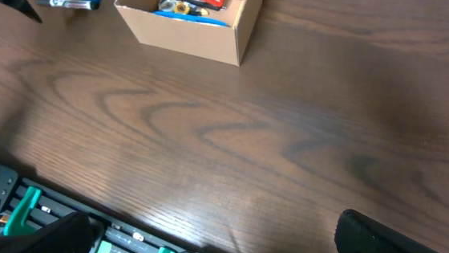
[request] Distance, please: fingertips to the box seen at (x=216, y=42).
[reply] It's 0.339 m.
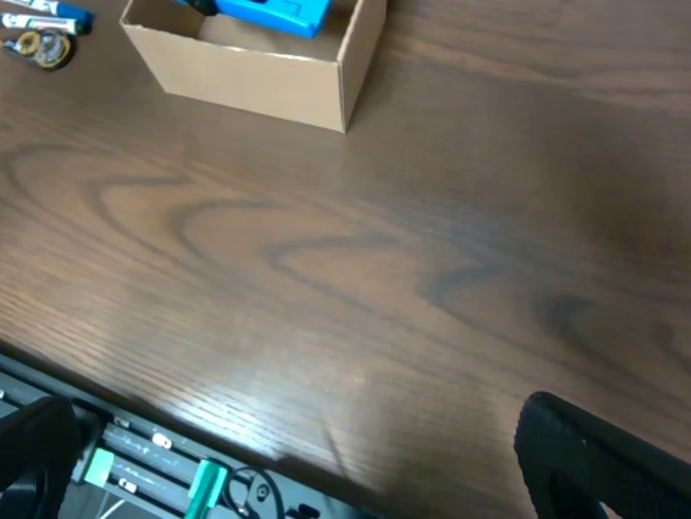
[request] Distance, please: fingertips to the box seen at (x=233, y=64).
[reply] It's 0.349 m.
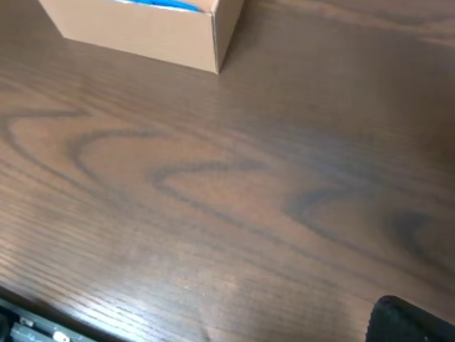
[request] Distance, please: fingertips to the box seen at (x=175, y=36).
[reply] It's 0.344 m.
